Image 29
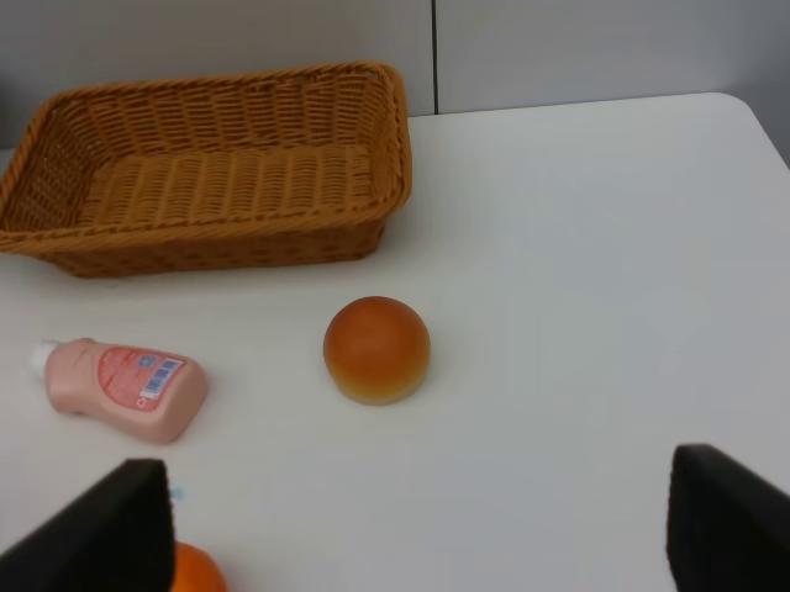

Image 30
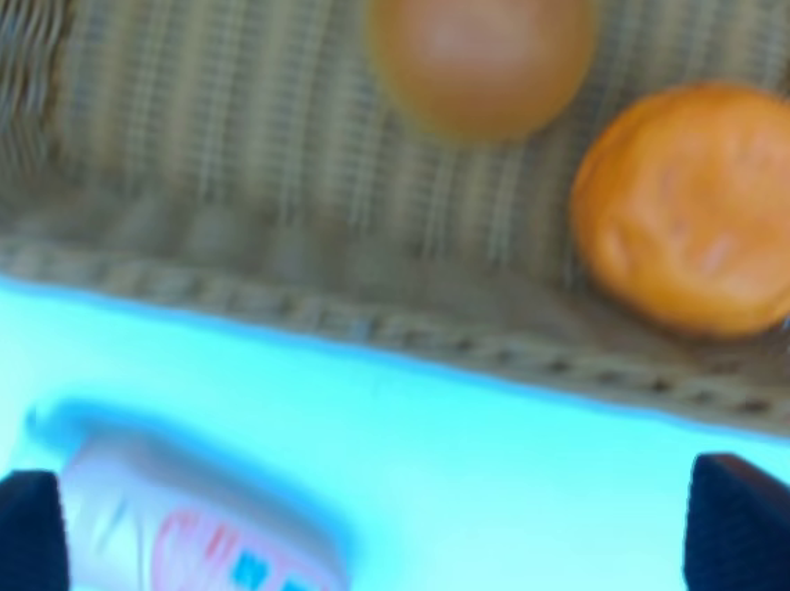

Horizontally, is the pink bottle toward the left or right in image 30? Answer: left
